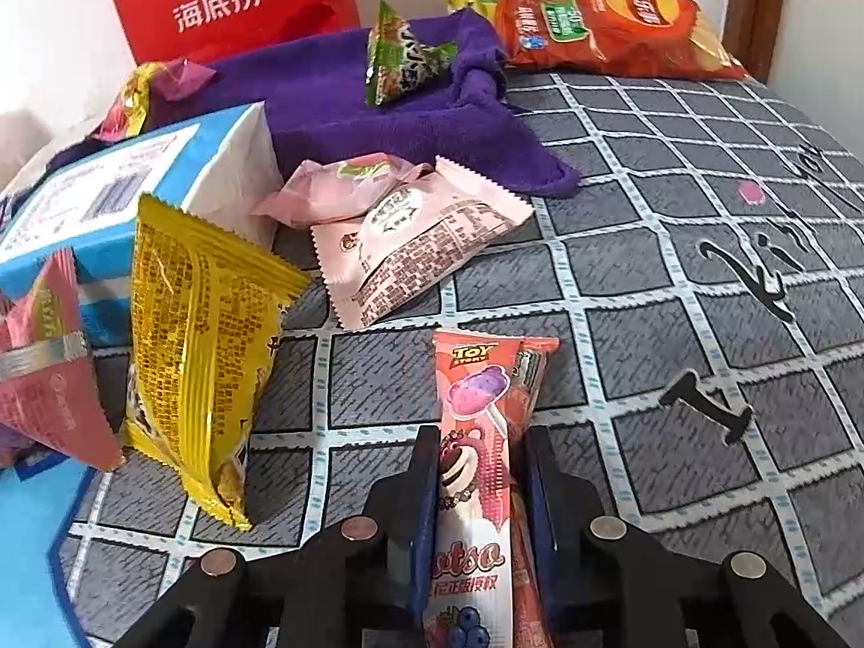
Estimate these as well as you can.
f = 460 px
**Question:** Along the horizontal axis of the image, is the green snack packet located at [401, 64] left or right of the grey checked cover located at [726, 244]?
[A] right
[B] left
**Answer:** [B] left

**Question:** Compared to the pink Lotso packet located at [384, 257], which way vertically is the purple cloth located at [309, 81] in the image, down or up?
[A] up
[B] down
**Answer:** [A] up

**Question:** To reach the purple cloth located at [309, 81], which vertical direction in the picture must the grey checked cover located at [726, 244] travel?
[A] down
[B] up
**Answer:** [B] up

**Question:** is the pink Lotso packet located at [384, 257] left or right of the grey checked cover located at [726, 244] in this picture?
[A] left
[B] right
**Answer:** [A] left

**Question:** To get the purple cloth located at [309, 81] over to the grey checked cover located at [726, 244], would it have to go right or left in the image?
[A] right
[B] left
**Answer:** [A] right

